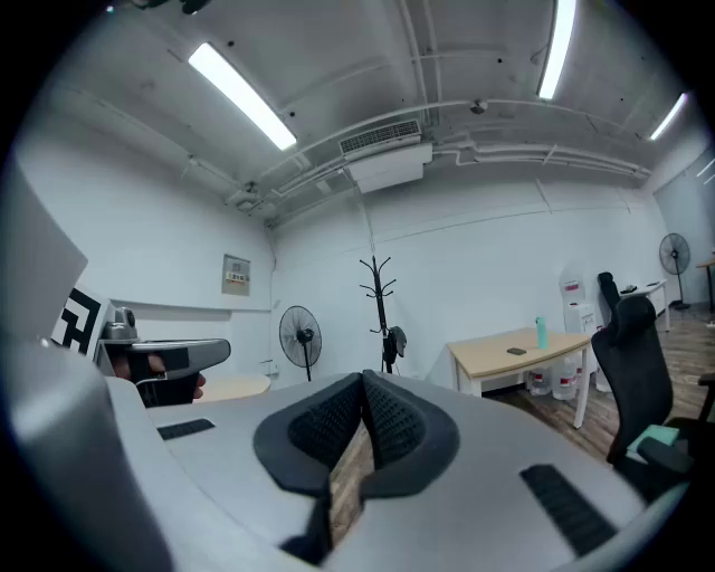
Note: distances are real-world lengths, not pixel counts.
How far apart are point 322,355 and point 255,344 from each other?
3.643ft

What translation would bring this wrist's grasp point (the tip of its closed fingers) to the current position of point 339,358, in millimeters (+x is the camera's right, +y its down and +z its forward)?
(-289, 934, 2226)

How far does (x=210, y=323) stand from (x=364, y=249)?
2.41m

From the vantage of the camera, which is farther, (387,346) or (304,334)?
(304,334)

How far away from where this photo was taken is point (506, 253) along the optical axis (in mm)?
1752

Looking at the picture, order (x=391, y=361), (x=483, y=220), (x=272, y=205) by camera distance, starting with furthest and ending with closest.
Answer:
(x=272, y=205) → (x=483, y=220) → (x=391, y=361)

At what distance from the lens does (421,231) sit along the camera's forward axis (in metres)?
2.16

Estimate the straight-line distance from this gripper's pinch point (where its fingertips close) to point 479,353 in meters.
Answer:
1.59

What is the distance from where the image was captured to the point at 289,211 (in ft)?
9.44

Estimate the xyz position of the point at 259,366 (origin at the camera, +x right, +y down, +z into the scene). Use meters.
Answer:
(-1.603, 1.245, 2.358)

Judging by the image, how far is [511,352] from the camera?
3.317ft

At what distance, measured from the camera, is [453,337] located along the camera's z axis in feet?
6.14

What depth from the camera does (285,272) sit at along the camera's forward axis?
2.83 m

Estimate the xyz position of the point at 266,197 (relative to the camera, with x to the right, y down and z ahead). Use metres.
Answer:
(-1.462, -1.452, 2.276)

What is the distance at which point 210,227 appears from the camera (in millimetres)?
1891

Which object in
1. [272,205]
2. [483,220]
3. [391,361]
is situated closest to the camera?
[391,361]

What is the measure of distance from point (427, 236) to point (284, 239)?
2466 mm

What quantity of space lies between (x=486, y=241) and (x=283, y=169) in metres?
3.02

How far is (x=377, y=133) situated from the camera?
1494 mm

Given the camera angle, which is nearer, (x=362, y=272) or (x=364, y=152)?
(x=364, y=152)

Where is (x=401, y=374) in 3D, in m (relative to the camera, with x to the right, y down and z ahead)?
(0.539, 1.097, 2.015)

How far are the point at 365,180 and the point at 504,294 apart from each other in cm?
231.6

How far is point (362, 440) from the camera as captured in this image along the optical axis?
137.1 centimetres

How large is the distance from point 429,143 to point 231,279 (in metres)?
3.18

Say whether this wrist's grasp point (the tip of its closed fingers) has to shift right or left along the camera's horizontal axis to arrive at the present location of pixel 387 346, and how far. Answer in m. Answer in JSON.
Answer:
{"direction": "right", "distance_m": 0.268}

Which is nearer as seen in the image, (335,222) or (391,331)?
(391,331)

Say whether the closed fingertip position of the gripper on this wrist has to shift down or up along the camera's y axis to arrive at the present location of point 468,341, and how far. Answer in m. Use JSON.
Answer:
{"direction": "down", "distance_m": 0.551}
